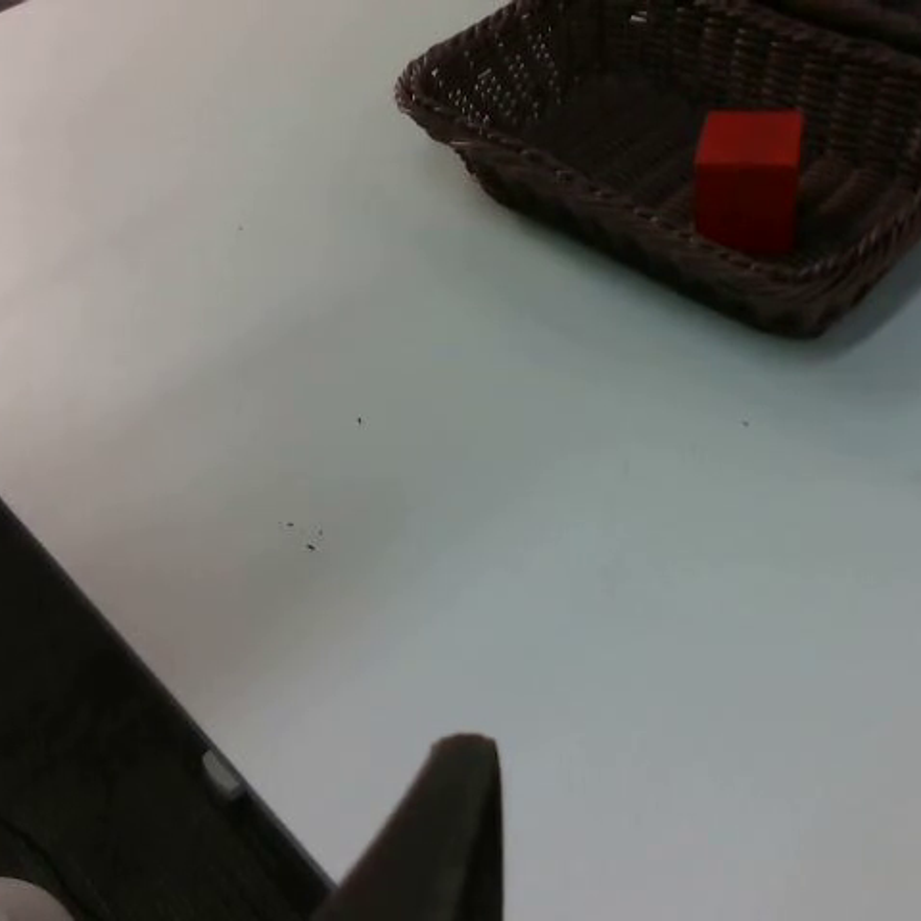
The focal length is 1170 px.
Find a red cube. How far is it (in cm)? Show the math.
Location: (749, 154)
Opposite edges: (695, 183), (797, 183)
Size in the image = 797 - 695 = 102 px
Real size ≈ 4.8 cm
Distance from the camera = focal length · real size / size in the image = 1170 · 4.8 / 102 = 55.1 cm
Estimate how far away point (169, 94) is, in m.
0.77
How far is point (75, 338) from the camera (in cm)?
60.9
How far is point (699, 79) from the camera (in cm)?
69.1
